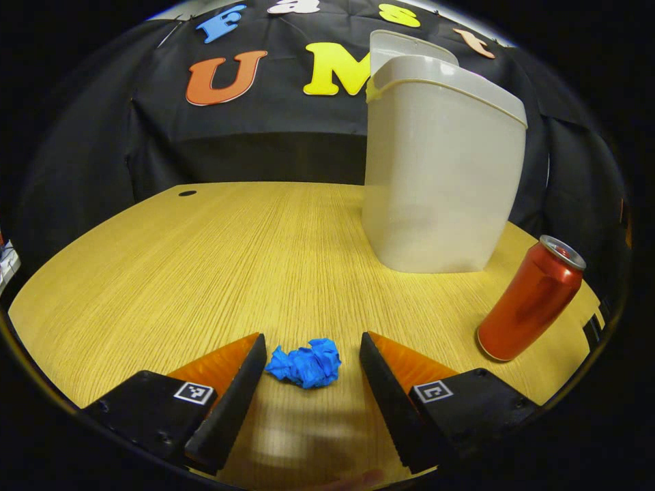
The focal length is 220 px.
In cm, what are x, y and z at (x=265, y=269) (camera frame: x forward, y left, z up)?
(22.0, 6.4, -2.9)

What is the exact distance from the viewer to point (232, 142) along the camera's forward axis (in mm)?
558

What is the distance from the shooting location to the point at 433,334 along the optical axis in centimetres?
15.4

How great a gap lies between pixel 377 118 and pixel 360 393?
30.8cm

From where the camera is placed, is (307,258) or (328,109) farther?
(328,109)

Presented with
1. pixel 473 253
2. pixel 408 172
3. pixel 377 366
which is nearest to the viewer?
pixel 377 366

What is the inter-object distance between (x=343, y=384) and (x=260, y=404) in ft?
0.18

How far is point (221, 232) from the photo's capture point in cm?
29.0

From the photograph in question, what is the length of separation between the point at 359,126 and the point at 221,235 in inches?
20.77

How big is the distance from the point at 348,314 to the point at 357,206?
313 mm

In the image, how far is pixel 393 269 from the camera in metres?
0.24

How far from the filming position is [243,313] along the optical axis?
0.16 meters

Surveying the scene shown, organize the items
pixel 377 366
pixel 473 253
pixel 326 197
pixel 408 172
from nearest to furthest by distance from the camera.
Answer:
pixel 377 366, pixel 408 172, pixel 473 253, pixel 326 197

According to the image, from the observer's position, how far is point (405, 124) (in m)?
0.16

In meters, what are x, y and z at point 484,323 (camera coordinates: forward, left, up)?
(0.143, -0.140, -0.076)

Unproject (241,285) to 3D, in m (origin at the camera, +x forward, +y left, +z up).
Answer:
(0.193, 0.081, -0.043)

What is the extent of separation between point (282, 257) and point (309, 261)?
3.1cm

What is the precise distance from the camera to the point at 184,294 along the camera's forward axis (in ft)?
0.56

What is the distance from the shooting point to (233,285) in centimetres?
19.2

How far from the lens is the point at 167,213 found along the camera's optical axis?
0.35 m

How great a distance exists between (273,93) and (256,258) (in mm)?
615

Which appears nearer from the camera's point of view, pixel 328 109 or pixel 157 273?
pixel 157 273

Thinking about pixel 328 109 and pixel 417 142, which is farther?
pixel 328 109
